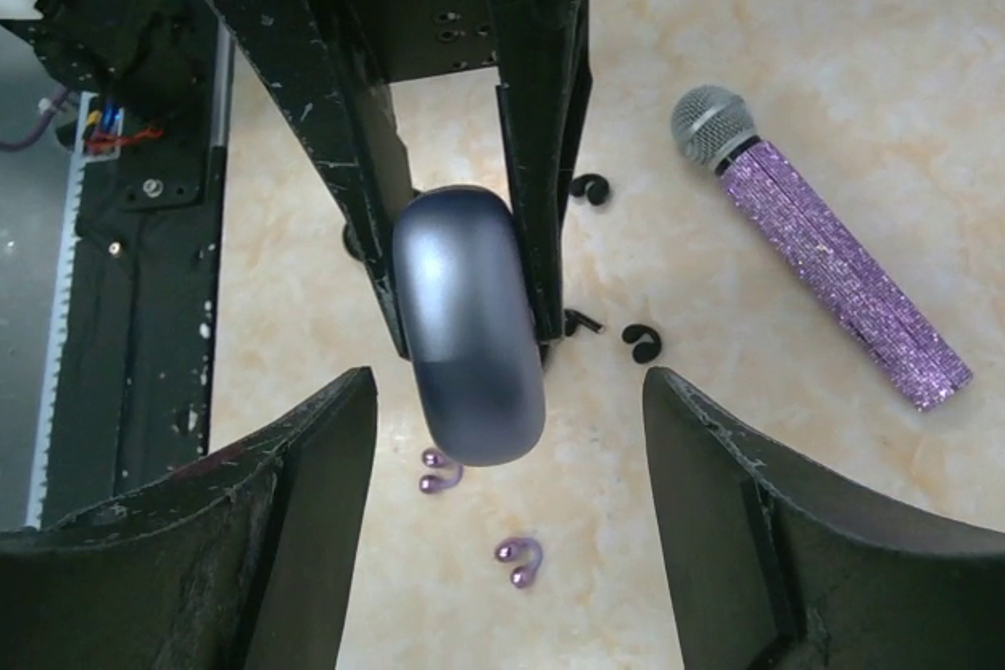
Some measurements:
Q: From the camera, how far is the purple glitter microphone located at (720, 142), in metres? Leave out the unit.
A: 0.431
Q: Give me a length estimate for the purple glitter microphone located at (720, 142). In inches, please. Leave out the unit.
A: 9.1
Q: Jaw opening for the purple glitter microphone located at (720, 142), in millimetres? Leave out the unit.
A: 37
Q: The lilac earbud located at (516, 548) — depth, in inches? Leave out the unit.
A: 16.7
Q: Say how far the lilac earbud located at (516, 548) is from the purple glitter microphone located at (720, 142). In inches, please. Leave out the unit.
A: 11.0
